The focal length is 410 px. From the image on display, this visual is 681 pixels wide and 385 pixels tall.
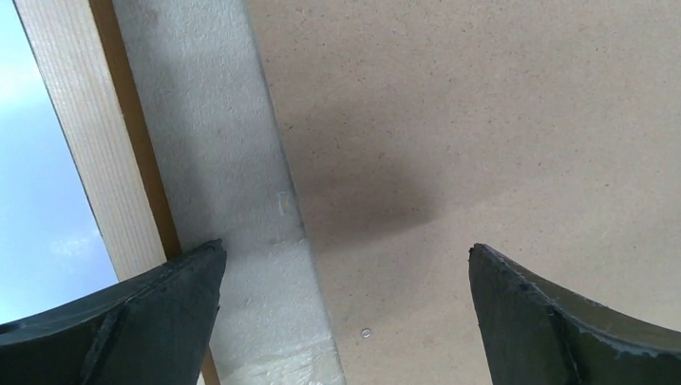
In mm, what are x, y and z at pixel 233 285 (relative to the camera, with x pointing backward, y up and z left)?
(-162, -36, 41)

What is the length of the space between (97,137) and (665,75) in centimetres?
22.0

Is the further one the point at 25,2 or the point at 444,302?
the point at 444,302

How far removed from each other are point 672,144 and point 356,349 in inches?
7.07

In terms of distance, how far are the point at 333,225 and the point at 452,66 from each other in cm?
7.4

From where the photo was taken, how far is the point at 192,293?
0.398ft

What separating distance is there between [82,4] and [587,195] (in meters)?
0.205

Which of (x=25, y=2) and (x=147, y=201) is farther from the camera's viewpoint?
(x=147, y=201)

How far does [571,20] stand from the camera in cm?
14.5

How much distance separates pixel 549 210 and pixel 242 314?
0.466 feet

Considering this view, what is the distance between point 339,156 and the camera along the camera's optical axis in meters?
0.149

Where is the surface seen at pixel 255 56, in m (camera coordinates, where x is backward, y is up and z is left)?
(-0.129, 0.043, 0.026)

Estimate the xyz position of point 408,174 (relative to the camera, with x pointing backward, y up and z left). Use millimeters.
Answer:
(-158, 7, -27)

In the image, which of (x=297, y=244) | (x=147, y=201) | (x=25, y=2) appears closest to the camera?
(x=25, y=2)

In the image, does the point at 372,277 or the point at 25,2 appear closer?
the point at 25,2

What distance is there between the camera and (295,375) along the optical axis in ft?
0.621

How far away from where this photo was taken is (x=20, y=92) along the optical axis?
12.0 cm

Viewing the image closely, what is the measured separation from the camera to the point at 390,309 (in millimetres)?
186

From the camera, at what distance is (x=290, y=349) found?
0.182 meters

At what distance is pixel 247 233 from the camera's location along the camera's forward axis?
0.154 metres

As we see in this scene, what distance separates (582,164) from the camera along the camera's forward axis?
175 millimetres

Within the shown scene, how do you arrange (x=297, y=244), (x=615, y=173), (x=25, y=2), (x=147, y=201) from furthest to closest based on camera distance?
(x=615, y=173), (x=297, y=244), (x=147, y=201), (x=25, y=2)

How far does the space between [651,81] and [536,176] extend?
0.210 ft
